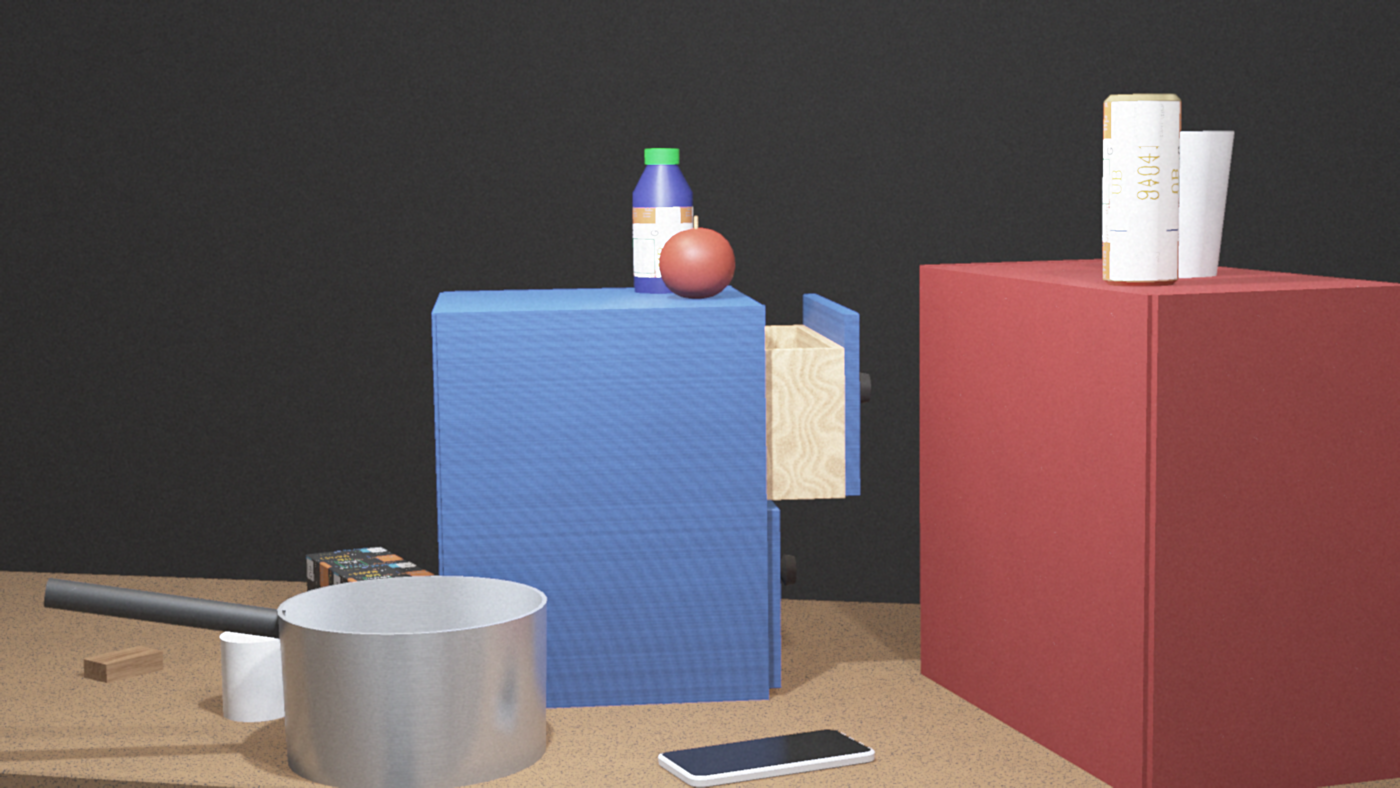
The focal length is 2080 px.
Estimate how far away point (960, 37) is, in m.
4.201
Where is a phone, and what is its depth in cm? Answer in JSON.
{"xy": [765, 758], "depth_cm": 152.0}
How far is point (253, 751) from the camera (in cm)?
158.5
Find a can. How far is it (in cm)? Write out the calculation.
Pixel: (1141, 190)
Endpoints: (1140, 286), (1142, 95)
Span in pixels = √((1142 - 1140)² + (286 - 95)²) = 191 px
True span ≈ 13.3 cm
Distance from the camera = focal length × true span / span in pixels = 2080 × 13.3 / 191 = 144.8 cm
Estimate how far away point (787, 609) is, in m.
2.045
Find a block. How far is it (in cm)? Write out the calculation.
Pixel: (123, 664)
Endpoints: (84, 673), (162, 655)
Span in pixels = √((162 - 84)² + (673 - 655)²) = 80 px
True span ≈ 6.7 cm
Distance from the camera = focal length × true span / span in pixels = 2080 × 6.7 / 80 = 174.2 cm
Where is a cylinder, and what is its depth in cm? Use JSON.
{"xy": [251, 678], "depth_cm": 166.3}
